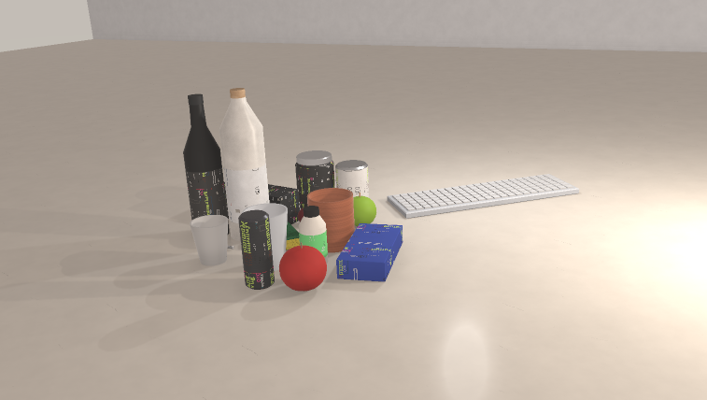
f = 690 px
- Q: distance between the keyboard at 480,195 and the point at 275,116? In meters, please.
= 1.23
- In this picture, how far from the camera is the keyboard at 480,195? In meters, please.
= 1.59
- How much farther into the scene does the point at 337,228 lie than the point at 653,398? In meters, please.
= 0.47
- If I'm looking through this camera, how far away is the point at 267,276? In meters, please.
= 1.21
- how far between the bottle at 313,230 and the point at 653,398
In meters, please.
= 0.64
- Depth reading at the point at 266,198? In meters, please.
= 1.43
